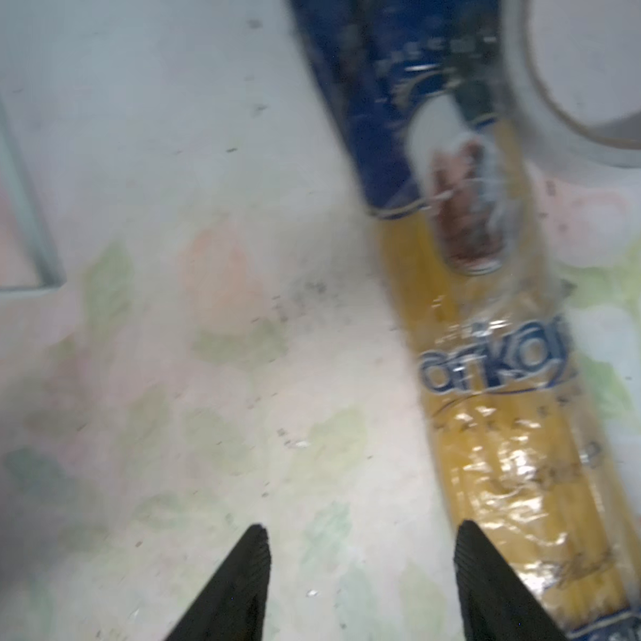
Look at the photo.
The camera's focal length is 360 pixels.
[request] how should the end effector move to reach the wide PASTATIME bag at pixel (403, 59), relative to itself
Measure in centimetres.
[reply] Right by 1.6 cm; up by 10.9 cm; forward by 7.9 cm.
